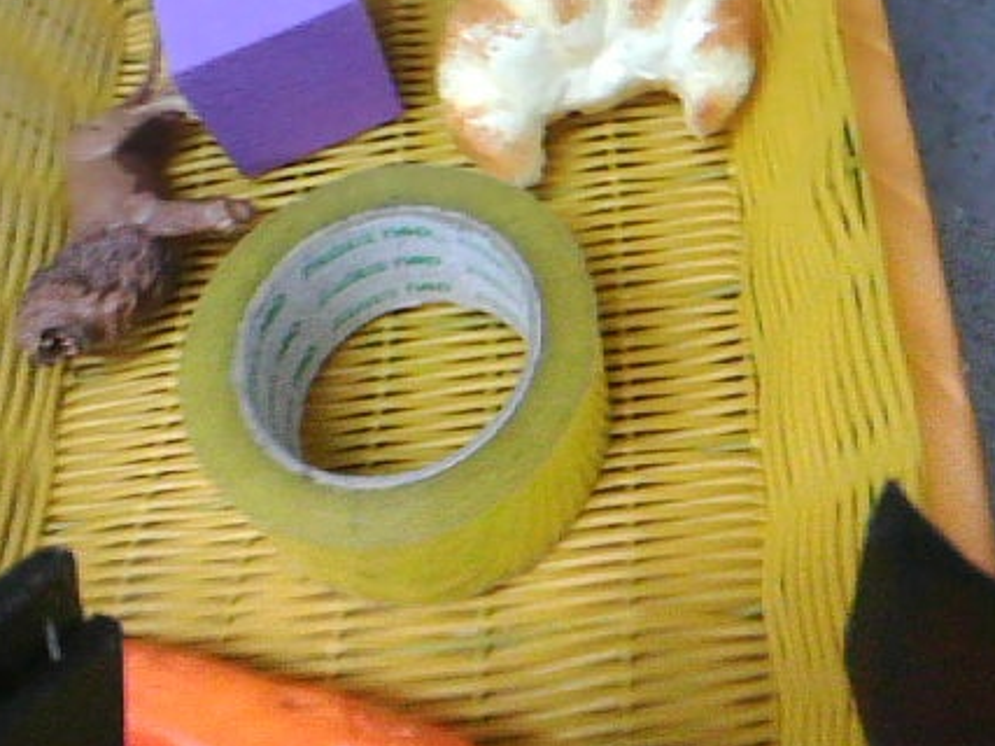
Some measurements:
[request] right shift needed to reach the yellow basket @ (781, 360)? (Y/N)
[reply] Y
[request] right shift needed to reach the purple block? (Y/N)
[reply] N
[request] right shift needed to reach the brown toy @ (115, 271)? (Y/N)
[reply] N
[request] What forward advance puts the fingertips level with the yellow basket in millimeters?
[reply] 185
[request] What's the sideways correction so the jaws line up with the tape @ (436, 532) in millimeters?
[reply] left by 7
